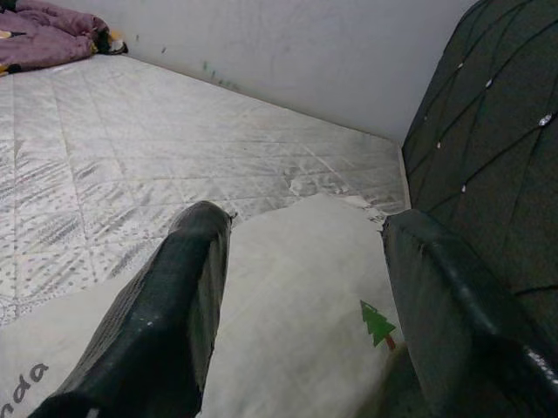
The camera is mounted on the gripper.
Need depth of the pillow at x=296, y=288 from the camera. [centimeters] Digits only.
37.2
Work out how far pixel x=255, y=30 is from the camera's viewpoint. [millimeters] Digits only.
1294
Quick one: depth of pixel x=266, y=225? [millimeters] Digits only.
508
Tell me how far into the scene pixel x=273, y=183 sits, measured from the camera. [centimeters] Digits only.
87.7
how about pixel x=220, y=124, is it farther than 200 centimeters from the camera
No.
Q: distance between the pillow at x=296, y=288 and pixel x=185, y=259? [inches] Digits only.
12.5
